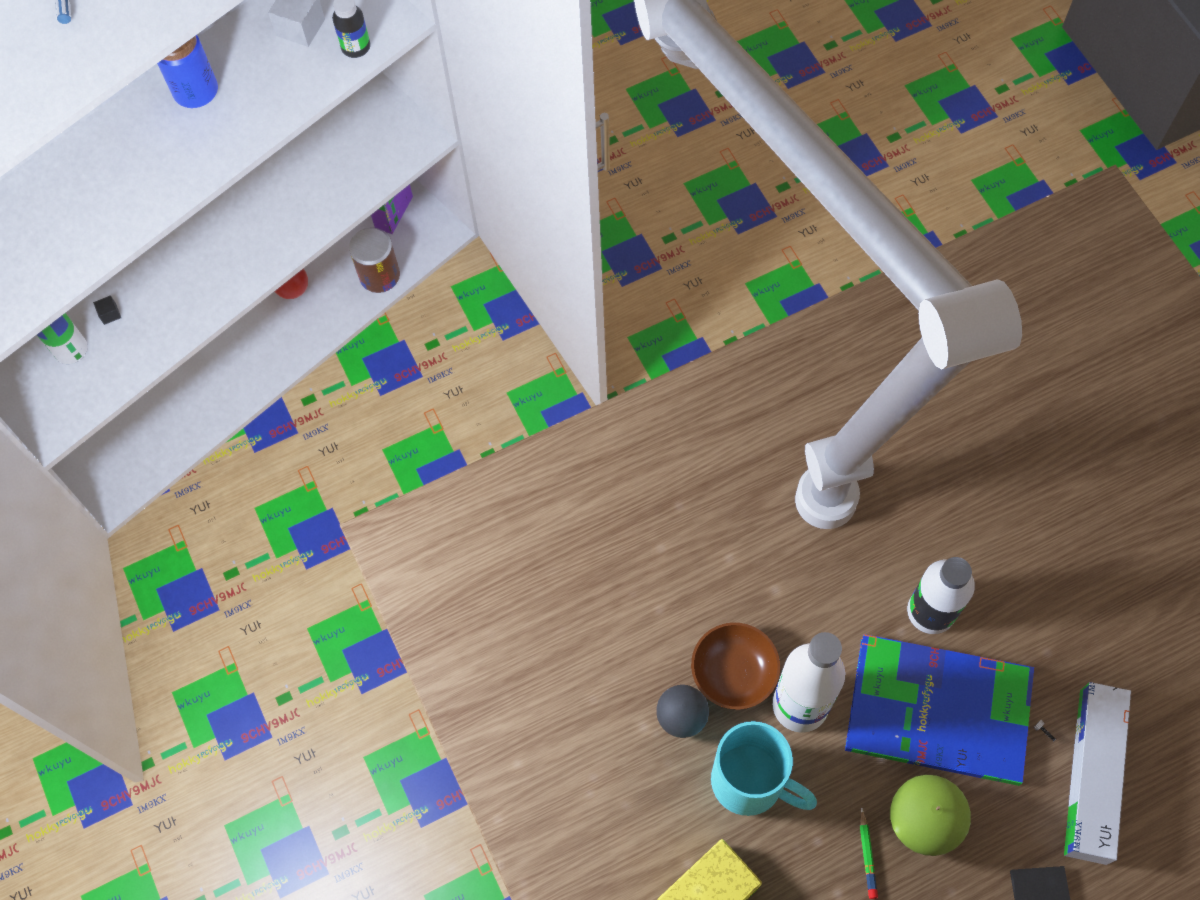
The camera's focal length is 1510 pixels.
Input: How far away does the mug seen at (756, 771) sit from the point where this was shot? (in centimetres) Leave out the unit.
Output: 158
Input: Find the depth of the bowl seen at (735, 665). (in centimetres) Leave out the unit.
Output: 163
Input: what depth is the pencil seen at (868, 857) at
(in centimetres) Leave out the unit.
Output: 154
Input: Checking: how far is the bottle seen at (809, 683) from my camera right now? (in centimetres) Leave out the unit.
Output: 146
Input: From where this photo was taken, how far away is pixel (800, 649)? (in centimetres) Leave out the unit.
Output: 148
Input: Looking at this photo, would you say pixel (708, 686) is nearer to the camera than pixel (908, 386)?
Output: No
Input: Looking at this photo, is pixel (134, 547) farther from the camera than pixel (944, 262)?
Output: Yes
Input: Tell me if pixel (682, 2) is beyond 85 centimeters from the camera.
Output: Yes
